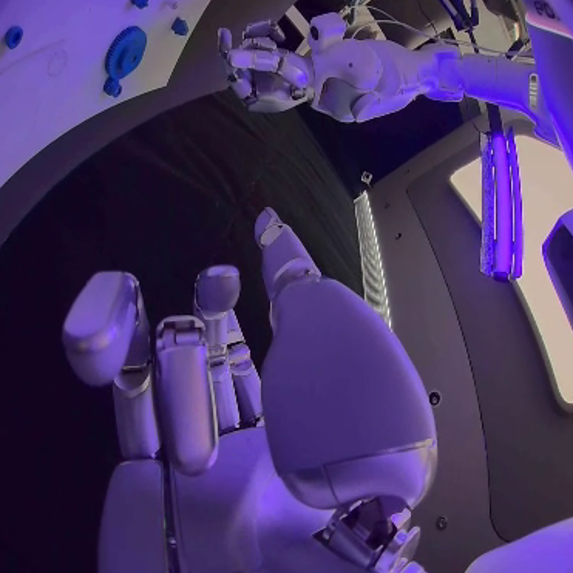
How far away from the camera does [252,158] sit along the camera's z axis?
4.298 feet

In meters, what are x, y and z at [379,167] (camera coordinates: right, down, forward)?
(1.317, -1.361, 2.645)

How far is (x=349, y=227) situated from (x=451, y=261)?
1139mm

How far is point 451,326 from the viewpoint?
124.6 centimetres

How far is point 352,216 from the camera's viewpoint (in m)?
2.546

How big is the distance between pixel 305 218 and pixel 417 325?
3.653 feet

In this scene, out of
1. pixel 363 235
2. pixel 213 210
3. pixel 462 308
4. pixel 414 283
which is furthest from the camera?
pixel 363 235

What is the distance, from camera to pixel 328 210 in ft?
6.467

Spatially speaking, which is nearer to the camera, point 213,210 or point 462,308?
point 213,210

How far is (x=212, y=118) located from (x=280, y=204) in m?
0.651

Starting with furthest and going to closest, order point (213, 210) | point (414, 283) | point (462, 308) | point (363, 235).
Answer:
point (363, 235) → point (414, 283) → point (462, 308) → point (213, 210)

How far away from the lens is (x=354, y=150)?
259.0 cm

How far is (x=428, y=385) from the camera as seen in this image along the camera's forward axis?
118.8 centimetres

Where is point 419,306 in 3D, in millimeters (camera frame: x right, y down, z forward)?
(1090, 116, 1513)

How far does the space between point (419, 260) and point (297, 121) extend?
1.841 metres

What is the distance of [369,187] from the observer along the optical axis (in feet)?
9.221

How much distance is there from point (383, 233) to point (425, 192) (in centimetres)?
63.9

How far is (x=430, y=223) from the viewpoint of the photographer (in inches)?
69.79

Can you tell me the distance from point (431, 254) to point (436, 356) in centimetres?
77.7

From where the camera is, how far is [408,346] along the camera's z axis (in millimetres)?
1430

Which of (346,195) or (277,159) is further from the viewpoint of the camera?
(346,195)

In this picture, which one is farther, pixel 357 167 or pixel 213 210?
pixel 357 167

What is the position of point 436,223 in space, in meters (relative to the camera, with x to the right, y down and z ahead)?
(1.464, -0.514, 1.719)
